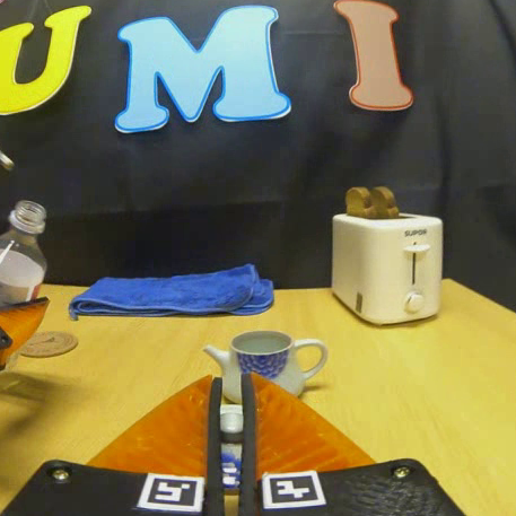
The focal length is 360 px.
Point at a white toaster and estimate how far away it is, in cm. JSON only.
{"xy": [384, 248], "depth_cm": 45.5}
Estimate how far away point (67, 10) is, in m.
0.70
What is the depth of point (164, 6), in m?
0.69
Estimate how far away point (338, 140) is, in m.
0.68
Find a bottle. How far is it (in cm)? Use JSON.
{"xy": [7, 262], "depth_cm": 25.8}
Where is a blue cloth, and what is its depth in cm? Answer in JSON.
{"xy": [233, 290], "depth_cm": 60.7}
